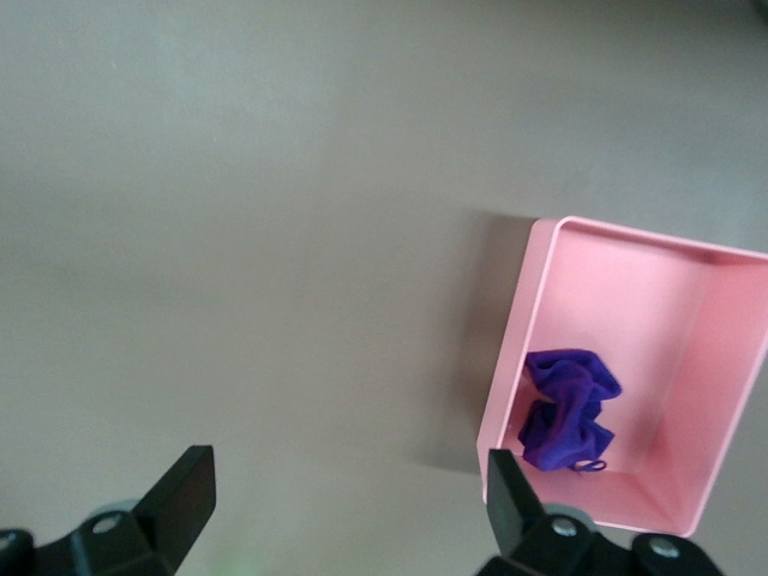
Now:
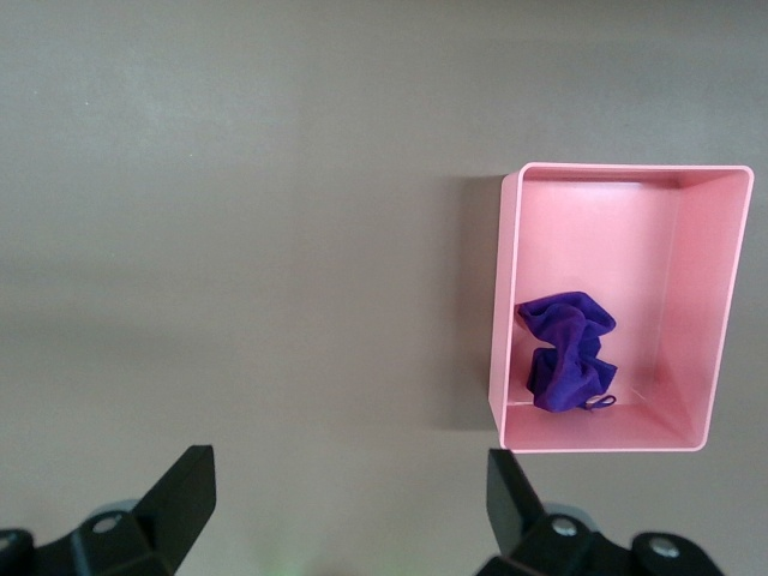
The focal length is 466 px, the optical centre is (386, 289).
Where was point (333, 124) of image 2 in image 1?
[368, 134]
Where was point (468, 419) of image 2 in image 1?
[452, 458]
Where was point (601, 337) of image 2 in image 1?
[604, 402]
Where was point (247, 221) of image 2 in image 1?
[261, 218]
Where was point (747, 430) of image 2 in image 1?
[732, 518]
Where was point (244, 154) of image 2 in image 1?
[270, 148]
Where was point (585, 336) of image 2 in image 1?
[588, 399]
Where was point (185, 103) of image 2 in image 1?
[218, 84]
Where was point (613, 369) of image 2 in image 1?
[610, 435]
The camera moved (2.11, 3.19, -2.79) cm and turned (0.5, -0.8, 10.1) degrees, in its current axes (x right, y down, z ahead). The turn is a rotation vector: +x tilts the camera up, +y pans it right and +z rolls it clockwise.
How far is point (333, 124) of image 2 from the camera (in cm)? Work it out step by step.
Same point in image 1: (368, 134)
Lens distortion: small
Corrected for the turn = (368, 134) rotated by (-0.5, 0.8, -10.1) degrees = (348, 144)
Disparity in y = 144 - 124 = 20 px
Pixels from centre = 144 - 289 = -145 px
Depth = (focal length * move down - pixels from centre * move ahead) / disparity = (466 * 3.19 - (-145) * (-2.79)) / 20 = (1486.54 - 404.55) / 20 = 1081.99 / 20 = 54.1 cm
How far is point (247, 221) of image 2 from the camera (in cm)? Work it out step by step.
Same point in image 1: (261, 218)
Lens distortion: small
Corrected for the turn = (261, 218) rotated by (-0.5, 0.8, -10.1) degrees = (258, 245)
Disparity in y = 245 - 221 = 24 px
Pixels from centre = 245 - 289 = -44 px
Depth = (focal length * move down - pixels from centre * move ahead) / disparity = (466 * 3.19 - (-44) * (-2.79)) / 24 = (1486.54 - 122.76) / 24 = 1363.78 / 24 = 56.8 cm
